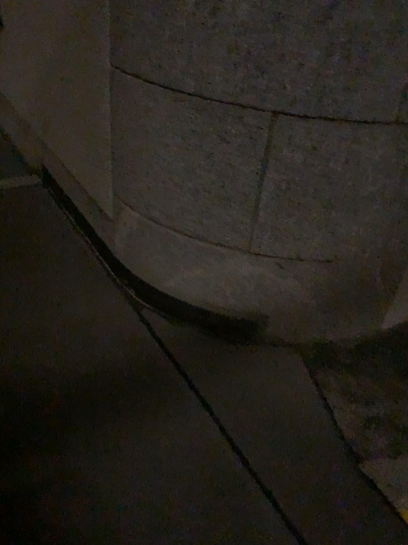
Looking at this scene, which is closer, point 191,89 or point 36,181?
point 191,89

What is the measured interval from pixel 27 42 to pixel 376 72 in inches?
78.9

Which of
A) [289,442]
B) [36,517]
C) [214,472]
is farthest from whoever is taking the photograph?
[289,442]

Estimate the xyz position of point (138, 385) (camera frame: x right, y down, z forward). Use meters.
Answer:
(-0.24, 0.44, 1.67)

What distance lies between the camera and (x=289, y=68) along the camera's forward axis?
50.6 inches

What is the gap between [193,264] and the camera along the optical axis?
1780mm

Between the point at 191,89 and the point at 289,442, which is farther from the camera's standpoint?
the point at 289,442

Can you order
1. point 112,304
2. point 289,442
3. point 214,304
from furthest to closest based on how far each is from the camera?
point 112,304 → point 214,304 → point 289,442

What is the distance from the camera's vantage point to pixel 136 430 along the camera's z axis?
1.52 metres

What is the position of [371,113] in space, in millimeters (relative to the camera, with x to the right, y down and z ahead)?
(504, -459, 1344)

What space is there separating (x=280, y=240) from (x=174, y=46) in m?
0.73

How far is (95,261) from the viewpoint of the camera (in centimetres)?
227

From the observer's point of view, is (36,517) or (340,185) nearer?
(36,517)

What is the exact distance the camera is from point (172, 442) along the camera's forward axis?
1494 millimetres

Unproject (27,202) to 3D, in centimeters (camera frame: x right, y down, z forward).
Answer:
(-103, -38, 265)

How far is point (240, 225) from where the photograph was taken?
63.5 inches

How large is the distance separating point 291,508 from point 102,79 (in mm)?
1632

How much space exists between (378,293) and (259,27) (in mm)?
1158

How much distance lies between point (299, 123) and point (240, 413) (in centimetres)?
100

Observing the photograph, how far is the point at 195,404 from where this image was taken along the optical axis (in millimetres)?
1623

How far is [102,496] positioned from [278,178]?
3.68 ft

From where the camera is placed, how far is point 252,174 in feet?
4.89

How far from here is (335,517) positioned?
4.40 ft
